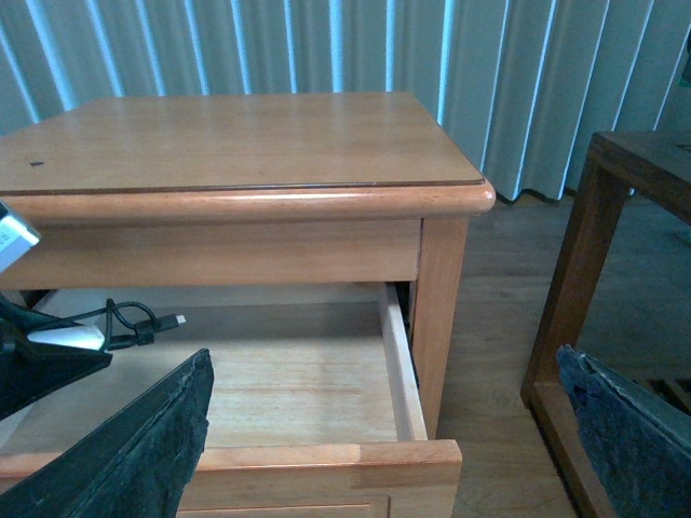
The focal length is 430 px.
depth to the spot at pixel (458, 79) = 47.2 inches
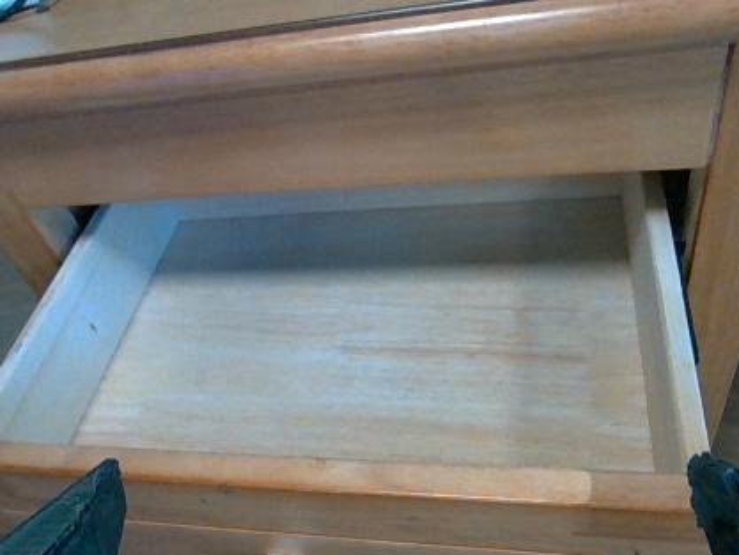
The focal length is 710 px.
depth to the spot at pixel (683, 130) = 12.4 inches
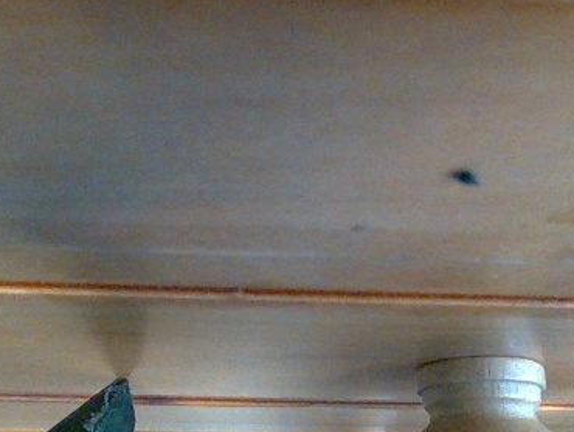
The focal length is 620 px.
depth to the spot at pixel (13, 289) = 2.9 inches
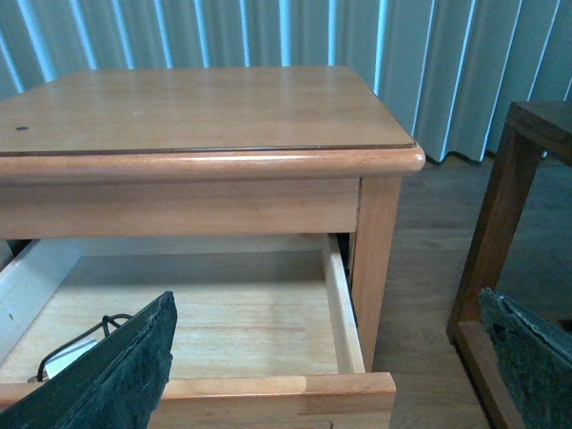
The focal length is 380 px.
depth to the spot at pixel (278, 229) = 14.5 inches
